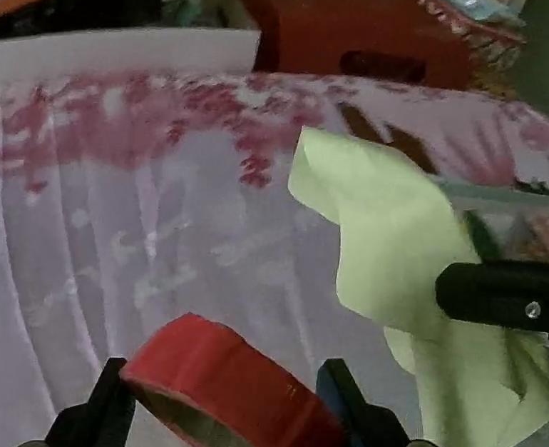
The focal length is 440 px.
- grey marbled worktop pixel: Grey marbled worktop not visible.
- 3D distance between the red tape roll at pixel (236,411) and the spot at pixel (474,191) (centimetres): 34.6
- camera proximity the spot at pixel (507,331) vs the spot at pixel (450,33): spot at pixel (507,331)
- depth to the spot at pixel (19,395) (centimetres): 18.8
